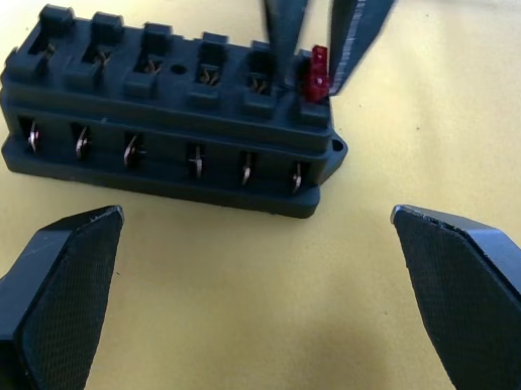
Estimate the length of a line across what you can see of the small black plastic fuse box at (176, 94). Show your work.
Physical size ≈ 4.9 cm
Opposite edges: (160, 194), (186, 39)
Apparent size = √((186 − 160)² + (194 − 39)²) = 157 px
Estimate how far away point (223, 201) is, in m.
0.122
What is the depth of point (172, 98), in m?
0.111
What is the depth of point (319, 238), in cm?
12.1
